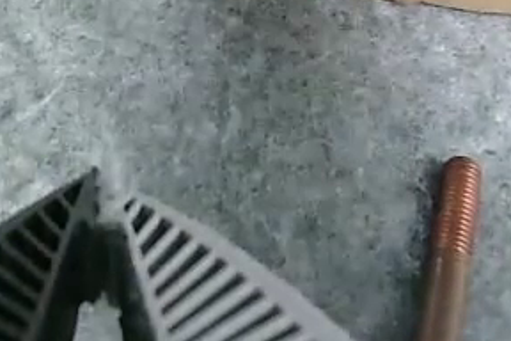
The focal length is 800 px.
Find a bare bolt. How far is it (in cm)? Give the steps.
Position in the image: (446, 269)
Edges: (424, 280), (469, 286)
Apparent span = sqrt((469 - 424)**2 + (286 - 280)**2) = 45 px
Physical span ~ 1.0 cm
Distance from the camera = focal length * physical span / apparent span = 800 * 1.0 / 45 = 17.8 cm
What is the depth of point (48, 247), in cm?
11.5
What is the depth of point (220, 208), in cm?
19.6
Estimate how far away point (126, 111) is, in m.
0.205
